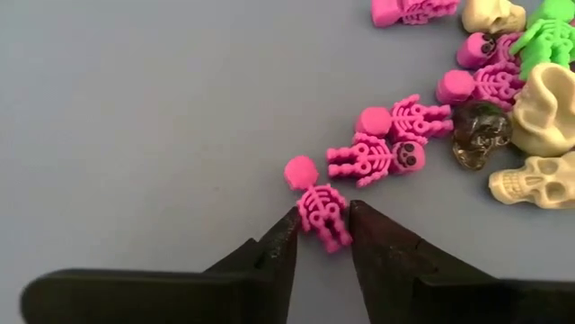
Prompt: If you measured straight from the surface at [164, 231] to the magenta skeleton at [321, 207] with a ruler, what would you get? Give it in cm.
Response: 5.9 cm

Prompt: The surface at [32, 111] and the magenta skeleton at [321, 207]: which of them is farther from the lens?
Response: the surface at [32, 111]

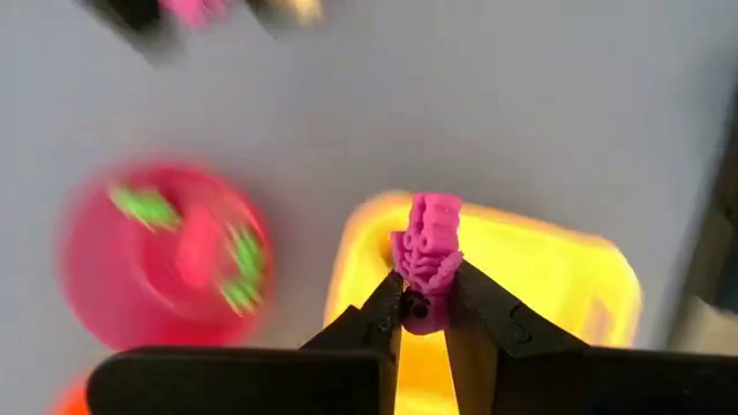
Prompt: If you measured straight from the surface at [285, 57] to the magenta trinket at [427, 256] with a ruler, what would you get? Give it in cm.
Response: 19.3 cm

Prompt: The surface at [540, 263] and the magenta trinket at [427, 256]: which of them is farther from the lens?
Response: the surface at [540, 263]

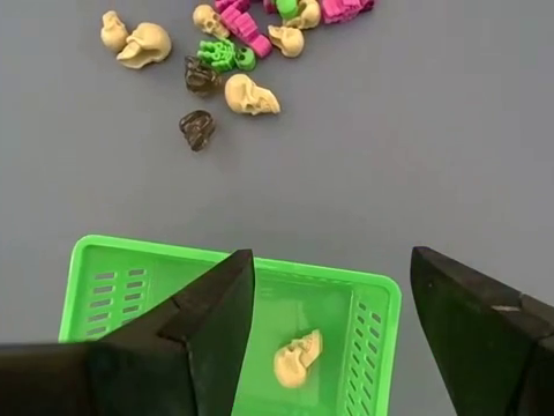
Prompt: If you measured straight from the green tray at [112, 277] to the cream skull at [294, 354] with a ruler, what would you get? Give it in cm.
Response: 10.4 cm

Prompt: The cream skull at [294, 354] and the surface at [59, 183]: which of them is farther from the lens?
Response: the surface at [59, 183]

